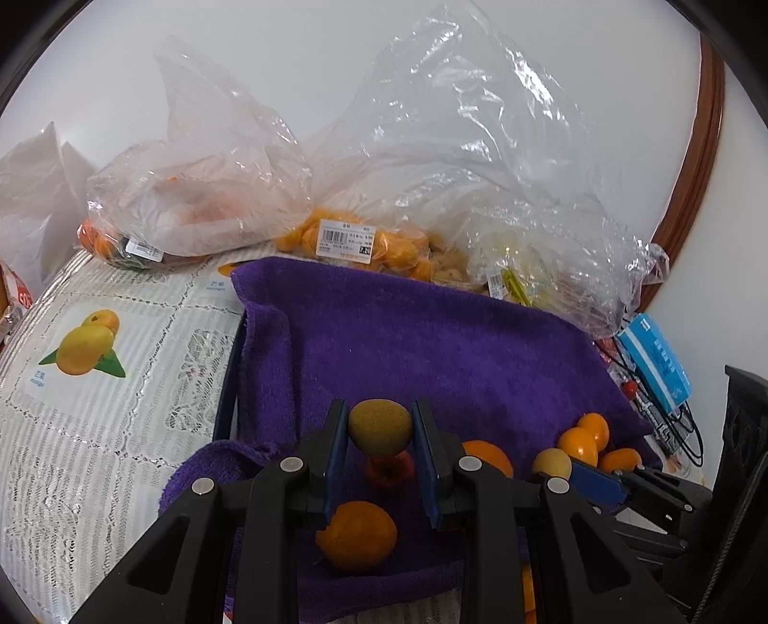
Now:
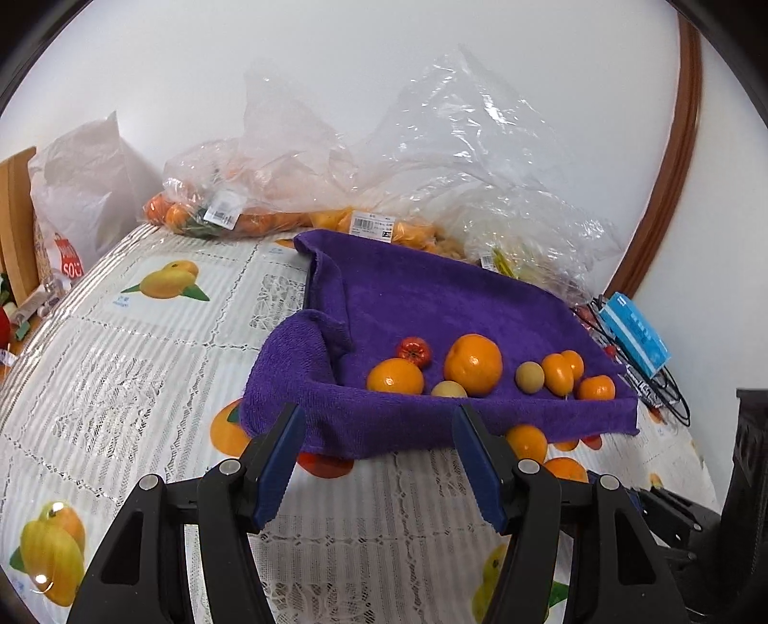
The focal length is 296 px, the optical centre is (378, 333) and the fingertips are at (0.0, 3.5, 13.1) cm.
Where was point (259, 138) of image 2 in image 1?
[185, 138]
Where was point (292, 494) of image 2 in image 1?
out of view
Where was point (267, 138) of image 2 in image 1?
[194, 138]
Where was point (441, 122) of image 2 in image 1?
[440, 94]
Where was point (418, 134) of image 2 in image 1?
[403, 113]
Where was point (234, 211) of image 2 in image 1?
[158, 241]
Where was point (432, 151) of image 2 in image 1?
[422, 139]
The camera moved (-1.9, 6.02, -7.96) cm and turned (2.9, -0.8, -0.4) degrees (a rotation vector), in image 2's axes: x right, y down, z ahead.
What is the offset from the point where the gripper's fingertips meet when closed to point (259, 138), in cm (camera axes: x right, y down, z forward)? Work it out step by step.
In image 1: (185, 138)
Lens distortion: too large to triangulate
Depth ≈ 22.3 cm
Right of the camera ≈ -11.5 cm
Down from the camera ≈ -19.0 cm
Offset = (right, down, depth) − fingertips = (-11.5, -19.0, 22.3) − (0.0, 3.5, 13.1) = (-11.5, -22.5, 9.2) cm
Is that point where the fingertips would close? no
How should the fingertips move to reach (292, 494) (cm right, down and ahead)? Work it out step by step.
In image 1: out of view, so can't triangulate
Depth ≈ 12.7 cm
Right of the camera ≈ -4.3 cm
Down from the camera ≈ 8.0 cm
Offset = (right, down, depth) − fingertips = (-4.3, 8.0, 12.7) − (0.0, 3.5, 13.1) = (-4.3, 4.5, -0.4) cm
Is that point where the fingertips would close? no
